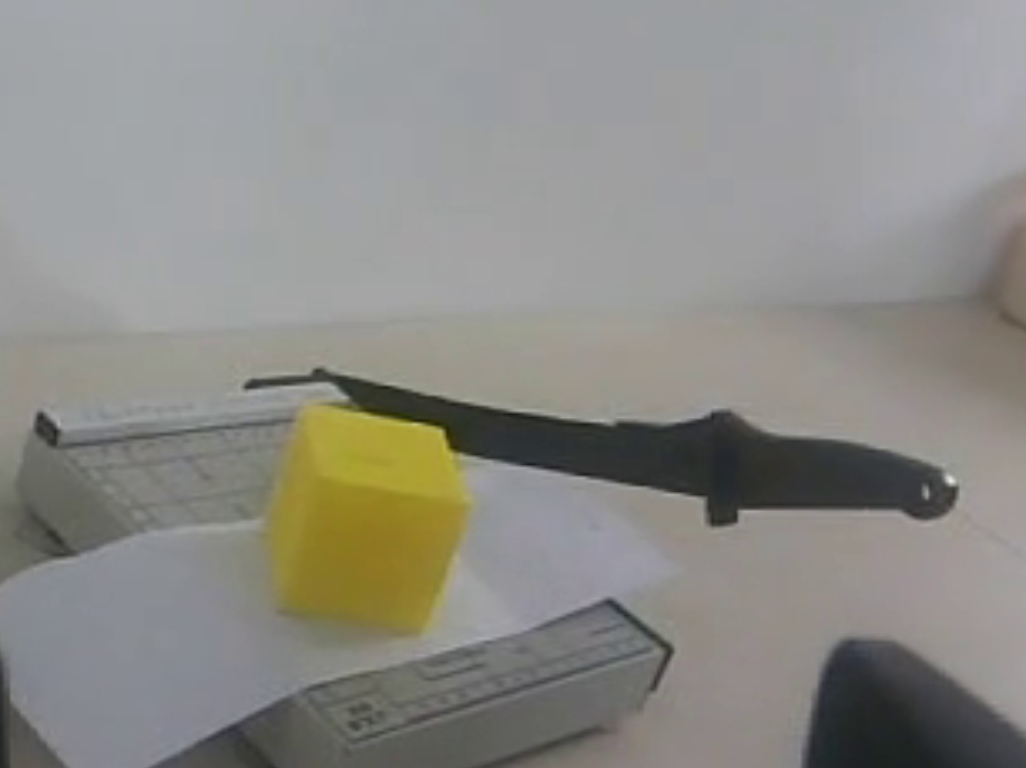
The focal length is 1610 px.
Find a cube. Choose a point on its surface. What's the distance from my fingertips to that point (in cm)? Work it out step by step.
Where the fingertips would meet: pixel (411, 751), depth ≈ 12.1 cm
Cube: pixel (367, 511), depth ≈ 59.9 cm
Forward = object depth − fingertip depth = 59.9 − 12.1 = 47.8 cm
Right of the fingertips ≈ -1.8 cm
Down from the fingertips ≈ 2.3 cm
Total distance = √(forward² + right² + down²) = √(47.8² + (-1.8)² + 2.3²) = 47.9 cm
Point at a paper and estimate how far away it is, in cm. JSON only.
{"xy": [145, 645], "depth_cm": 57.9}
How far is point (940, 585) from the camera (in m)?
0.898
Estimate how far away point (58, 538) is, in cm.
67.7
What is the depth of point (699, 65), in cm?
106.9
